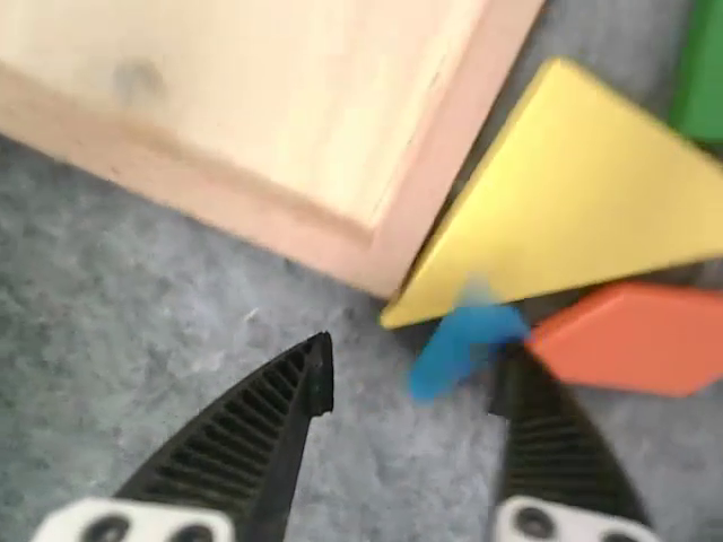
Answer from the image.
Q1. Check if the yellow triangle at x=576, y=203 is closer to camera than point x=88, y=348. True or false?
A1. True.

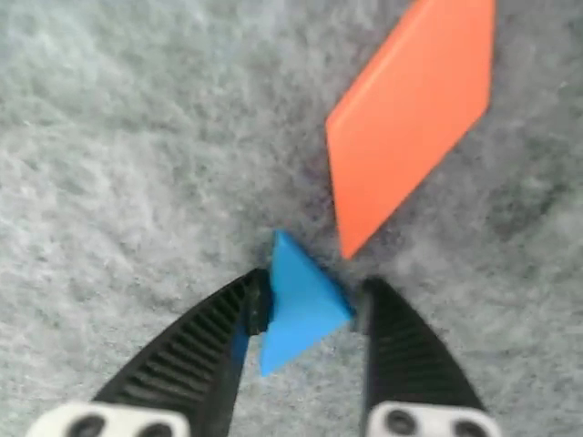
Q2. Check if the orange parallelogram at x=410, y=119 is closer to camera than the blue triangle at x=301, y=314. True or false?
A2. True.

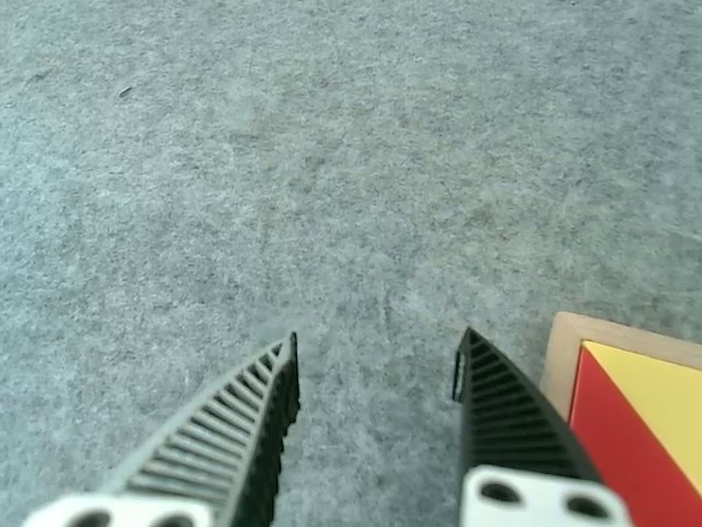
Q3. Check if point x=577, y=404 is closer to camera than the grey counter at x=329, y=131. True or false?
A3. True.

